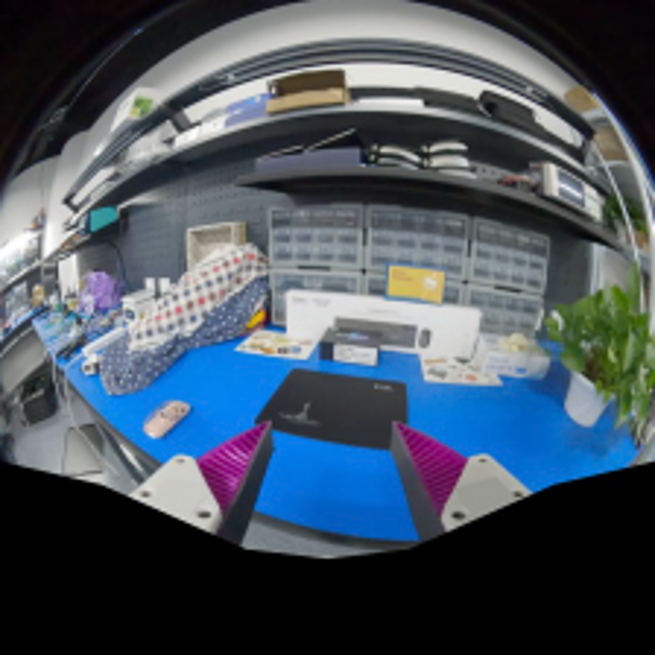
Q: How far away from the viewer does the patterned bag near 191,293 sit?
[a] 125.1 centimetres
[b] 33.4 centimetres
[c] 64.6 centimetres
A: c
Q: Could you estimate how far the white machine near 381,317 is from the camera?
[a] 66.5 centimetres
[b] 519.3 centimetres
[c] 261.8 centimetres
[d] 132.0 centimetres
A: a
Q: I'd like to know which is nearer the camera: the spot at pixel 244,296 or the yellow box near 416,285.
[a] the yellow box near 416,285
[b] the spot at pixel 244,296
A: a
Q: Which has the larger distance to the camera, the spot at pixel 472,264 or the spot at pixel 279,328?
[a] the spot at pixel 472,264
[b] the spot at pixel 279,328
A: b
